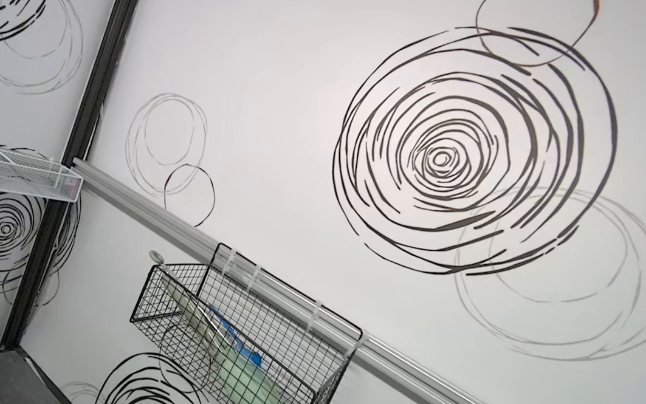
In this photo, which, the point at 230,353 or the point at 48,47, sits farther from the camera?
the point at 48,47

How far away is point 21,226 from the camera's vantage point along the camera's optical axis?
29.40 inches

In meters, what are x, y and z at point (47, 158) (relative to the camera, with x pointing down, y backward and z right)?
(-0.088, -0.750, -0.577)

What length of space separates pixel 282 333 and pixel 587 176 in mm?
422

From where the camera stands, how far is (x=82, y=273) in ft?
2.628

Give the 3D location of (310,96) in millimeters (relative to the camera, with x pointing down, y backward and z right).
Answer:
(-157, -677, -28)

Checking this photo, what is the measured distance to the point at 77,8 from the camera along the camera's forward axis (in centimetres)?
71.6

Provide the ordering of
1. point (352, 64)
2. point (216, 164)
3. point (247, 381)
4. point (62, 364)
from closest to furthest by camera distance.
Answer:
point (247, 381) < point (352, 64) < point (216, 164) < point (62, 364)

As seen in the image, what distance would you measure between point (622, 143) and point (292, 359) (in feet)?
1.541

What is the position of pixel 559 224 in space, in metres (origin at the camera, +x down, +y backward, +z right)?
(0.028, -0.564, 0.268)

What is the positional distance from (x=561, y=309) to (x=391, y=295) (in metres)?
0.188

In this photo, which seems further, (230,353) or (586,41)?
(586,41)

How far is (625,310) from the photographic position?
1.765 feet

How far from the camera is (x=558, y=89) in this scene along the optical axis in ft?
1.906

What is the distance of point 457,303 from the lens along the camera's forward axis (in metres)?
0.584

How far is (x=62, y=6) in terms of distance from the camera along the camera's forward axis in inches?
27.04

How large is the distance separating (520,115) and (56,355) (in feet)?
3.096

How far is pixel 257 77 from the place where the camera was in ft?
2.333

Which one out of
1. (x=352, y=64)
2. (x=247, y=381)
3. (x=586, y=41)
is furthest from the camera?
(x=352, y=64)

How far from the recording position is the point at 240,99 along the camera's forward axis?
2.355 feet

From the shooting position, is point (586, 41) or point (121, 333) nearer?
point (586, 41)

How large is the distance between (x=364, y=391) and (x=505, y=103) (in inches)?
16.12

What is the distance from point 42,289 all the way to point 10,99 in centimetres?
41.8
